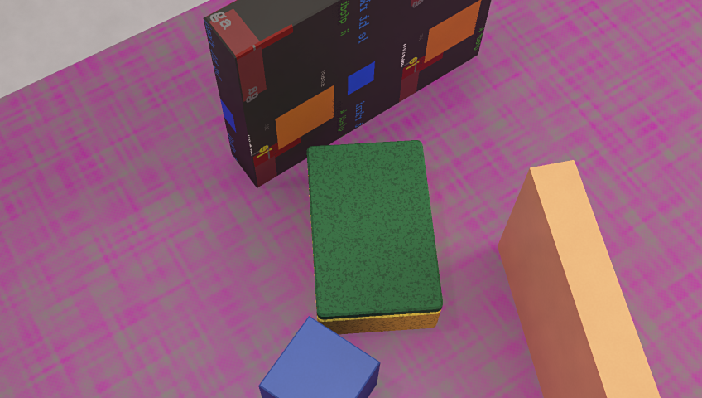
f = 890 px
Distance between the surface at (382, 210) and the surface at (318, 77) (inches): 3 inches
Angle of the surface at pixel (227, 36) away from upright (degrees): 89°
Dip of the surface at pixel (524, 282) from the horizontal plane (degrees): 90°
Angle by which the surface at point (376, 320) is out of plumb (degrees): 1°
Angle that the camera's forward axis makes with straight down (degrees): 26°
